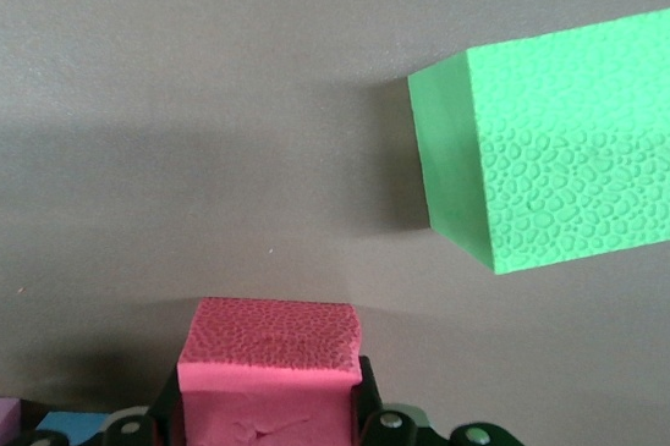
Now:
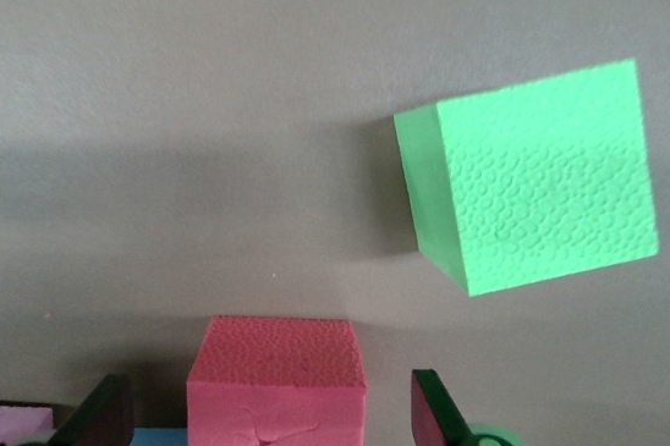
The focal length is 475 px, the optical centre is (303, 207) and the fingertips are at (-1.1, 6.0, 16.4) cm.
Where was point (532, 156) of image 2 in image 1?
[573, 116]
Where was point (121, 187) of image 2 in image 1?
[103, 153]
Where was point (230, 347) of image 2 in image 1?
[223, 328]
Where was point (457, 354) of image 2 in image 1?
[468, 341]
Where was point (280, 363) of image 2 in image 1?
[277, 345]
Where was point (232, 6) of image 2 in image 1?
out of view
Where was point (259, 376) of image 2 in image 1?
[256, 358]
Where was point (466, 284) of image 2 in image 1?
[492, 260]
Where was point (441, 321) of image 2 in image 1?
[452, 305]
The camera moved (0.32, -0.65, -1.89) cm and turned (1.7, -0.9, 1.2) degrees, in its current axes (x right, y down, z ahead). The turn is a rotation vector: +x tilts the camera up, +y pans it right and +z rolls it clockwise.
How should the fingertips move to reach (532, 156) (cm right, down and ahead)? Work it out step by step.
In image 1: (573, 116)
Lens distortion: small
With the camera's turn undone = (573, 116) rotated by (-1.7, 0.9, -1.2) degrees = (580, 124)
Disparity in x = 580 − 532 = 48 px
Pixels from centre = 580 − 303 = 277 px
Depth = (focal length × move right − pixels from centre × move ahead) / disparity = (475 × 0.32 − 277 × (-1.89)) / 48 = (152 − (-523.53)) / 48 = 675.53 / 48 = 14.1 cm
Right of the camera = (x − centre x) × depth / focal length = (532 − 303) × 14.1 / 475 = 6.8 cm
Down from the camera = (y − centre y) × depth / focal length = (156 − 207) × 14.1 / 475 = -1.5 cm
From the fingertips = (right, down, depth) − fingertips = (6.8, -1.5, 14.1) − (-1.1, 6.0, 16.4) = (7.9, -7.5, -2.3) cm
If I closed now, would that point be between the fingertips? no
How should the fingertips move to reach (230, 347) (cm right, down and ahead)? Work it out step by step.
In image 1: (223, 328)
Lens distortion: small
With the camera's turn undone = (223, 328) rotated by (-1.7, 0.9, -1.2) degrees = (233, 344)
Disparity in x = 233 − 230 = 3 px, too small to triangulate
Estimated depth ≈ 17.3 cm
Right of the camera = (x − centre x) × depth / focal length = (230 − 303) × 17.3 / 475 = -2.7 cm
Down from the camera = (y − centre y) × depth / focal length = (347 − 207) × 17.3 / 475 = 5.1 cm
From the fingertips = (right, down, depth) − fingertips = (-2.7, 5.1, 17.3) − (-1.1, 6.0, 16.4) = (-1.6, -0.9, 0.9) cm
If I closed now, would that point be between the fingertips? maybe
